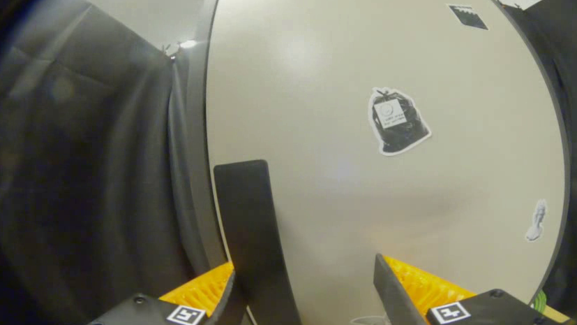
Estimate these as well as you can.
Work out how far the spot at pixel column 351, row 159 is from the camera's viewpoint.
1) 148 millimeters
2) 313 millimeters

1)

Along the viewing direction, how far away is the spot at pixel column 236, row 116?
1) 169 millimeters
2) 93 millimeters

1)

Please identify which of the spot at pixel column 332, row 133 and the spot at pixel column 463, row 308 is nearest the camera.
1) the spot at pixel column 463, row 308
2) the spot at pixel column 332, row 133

1)

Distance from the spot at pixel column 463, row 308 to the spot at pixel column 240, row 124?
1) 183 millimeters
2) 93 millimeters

1)

